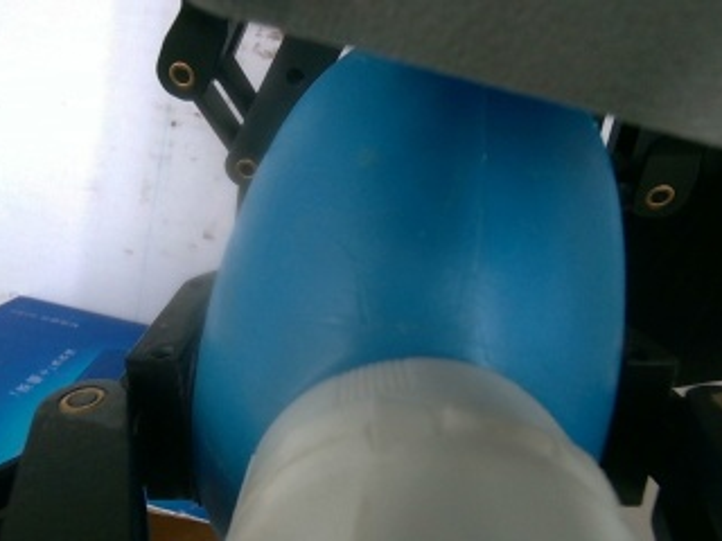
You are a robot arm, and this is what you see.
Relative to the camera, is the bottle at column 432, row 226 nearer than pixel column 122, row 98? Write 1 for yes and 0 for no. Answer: 1
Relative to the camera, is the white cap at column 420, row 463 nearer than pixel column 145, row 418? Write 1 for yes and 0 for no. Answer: 1
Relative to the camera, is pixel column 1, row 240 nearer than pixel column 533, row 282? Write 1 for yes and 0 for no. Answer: 0
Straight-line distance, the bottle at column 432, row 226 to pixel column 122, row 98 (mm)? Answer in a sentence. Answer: A straight line from the bottle at column 432, row 226 to pixel column 122, row 98 would be 305mm long.
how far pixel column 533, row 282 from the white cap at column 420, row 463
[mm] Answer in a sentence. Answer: Pixel column 533, row 282 and the white cap at column 420, row 463 sit about 31mm from each other.
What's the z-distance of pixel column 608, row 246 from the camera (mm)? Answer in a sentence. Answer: The depth of pixel column 608, row 246 is 74mm.
